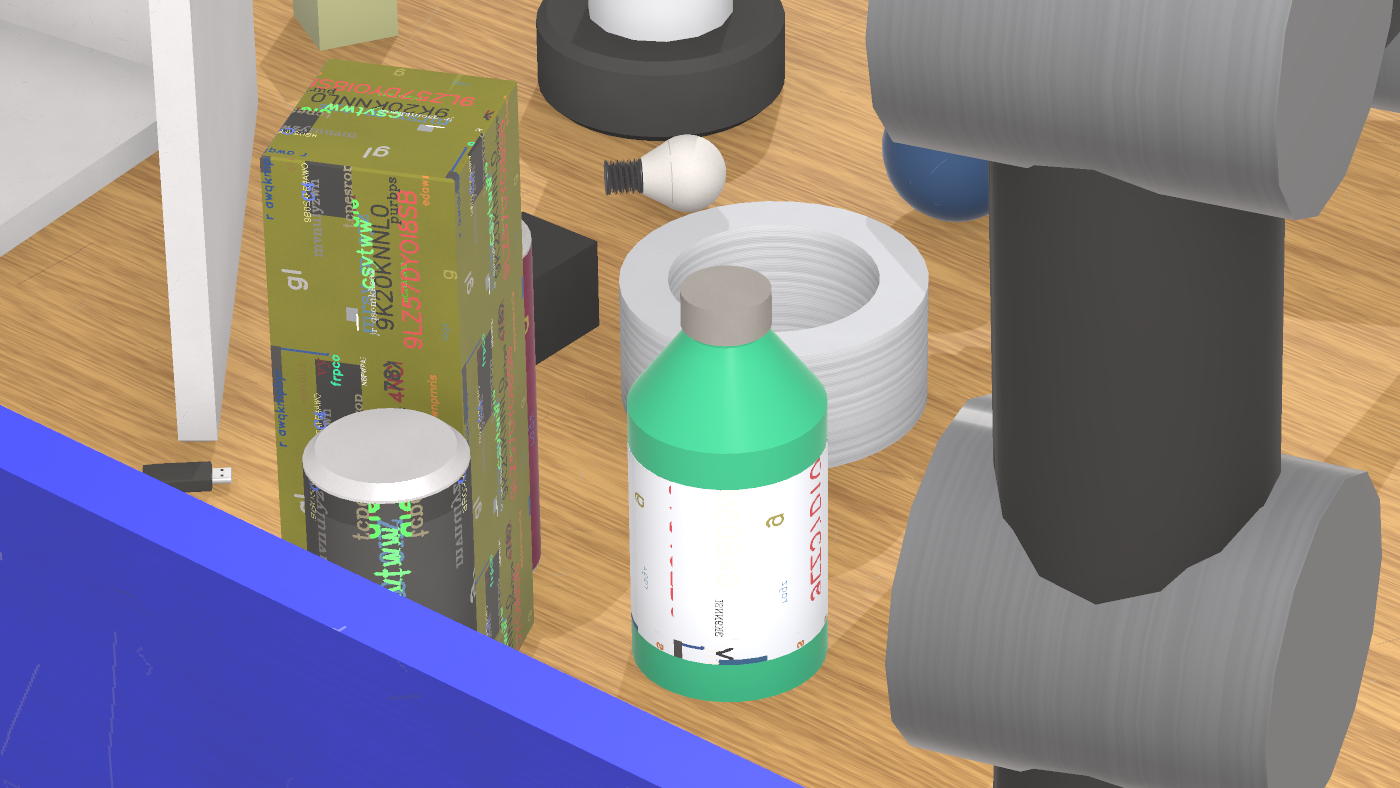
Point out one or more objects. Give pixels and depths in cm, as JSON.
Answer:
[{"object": "bulb", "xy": [672, 174], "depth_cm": 226.4}]

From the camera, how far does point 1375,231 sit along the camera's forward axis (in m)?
2.263

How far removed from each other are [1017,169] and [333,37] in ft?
2.591

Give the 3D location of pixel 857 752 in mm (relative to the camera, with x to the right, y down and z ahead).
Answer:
(52, 118, 1973)

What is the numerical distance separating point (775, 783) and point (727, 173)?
101.0cm

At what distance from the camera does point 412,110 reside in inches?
75.36

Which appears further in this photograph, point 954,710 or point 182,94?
point 182,94

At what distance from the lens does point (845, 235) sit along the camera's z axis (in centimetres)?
216.9

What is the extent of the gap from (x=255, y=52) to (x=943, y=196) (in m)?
0.315

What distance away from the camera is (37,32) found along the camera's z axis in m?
2.385

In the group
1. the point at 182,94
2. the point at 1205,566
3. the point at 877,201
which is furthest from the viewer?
the point at 877,201

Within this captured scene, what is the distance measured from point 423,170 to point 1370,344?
459 millimetres

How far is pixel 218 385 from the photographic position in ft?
7.043

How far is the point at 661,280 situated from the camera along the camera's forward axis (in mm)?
2143

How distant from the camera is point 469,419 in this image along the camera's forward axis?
1.928 meters

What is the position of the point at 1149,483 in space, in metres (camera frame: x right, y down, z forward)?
(0.127, 0.025, 1.685)

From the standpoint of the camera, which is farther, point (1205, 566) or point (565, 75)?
point (565, 75)

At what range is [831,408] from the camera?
2.111m
